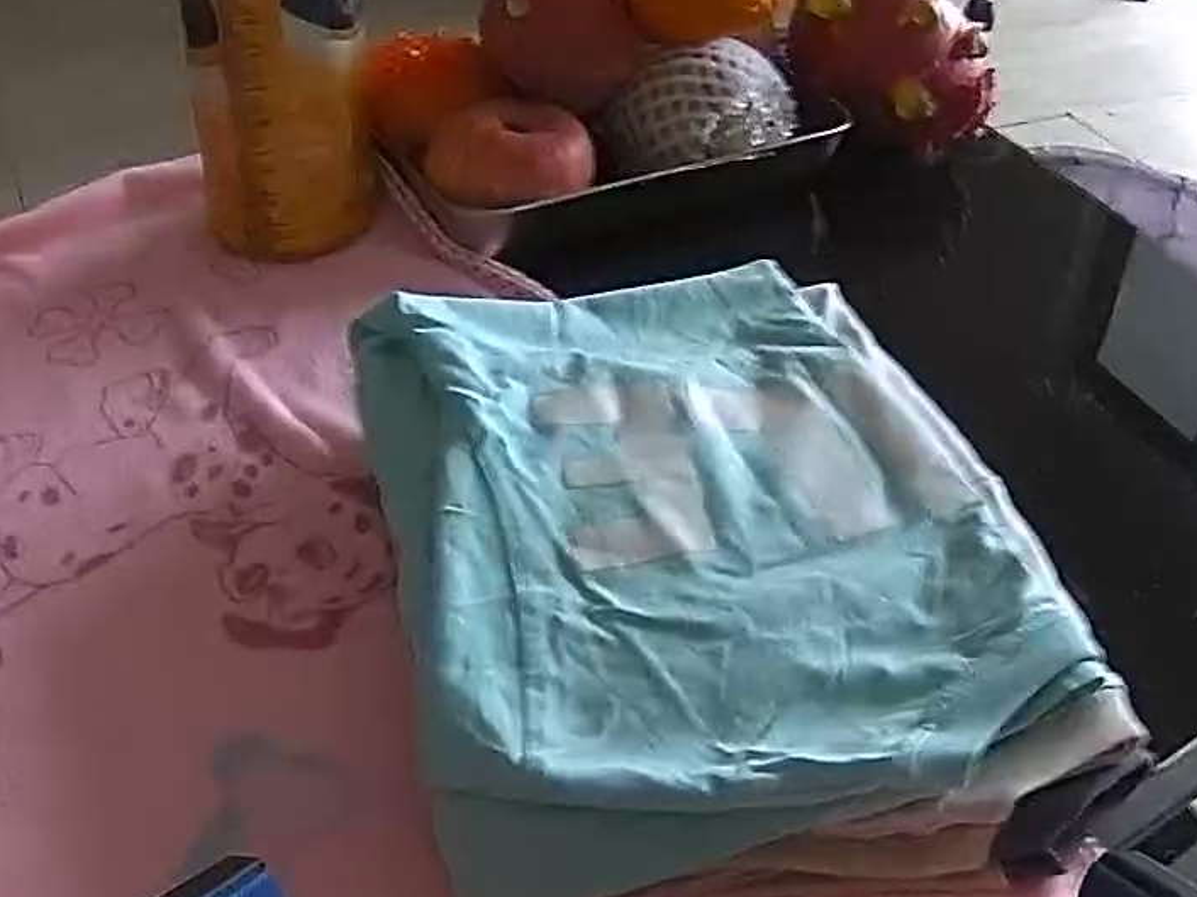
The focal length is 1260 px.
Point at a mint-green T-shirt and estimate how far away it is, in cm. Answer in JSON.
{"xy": [711, 543], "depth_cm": 41.9}
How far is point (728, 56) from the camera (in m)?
0.60
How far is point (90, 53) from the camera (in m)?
1.59
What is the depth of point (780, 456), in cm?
45.1
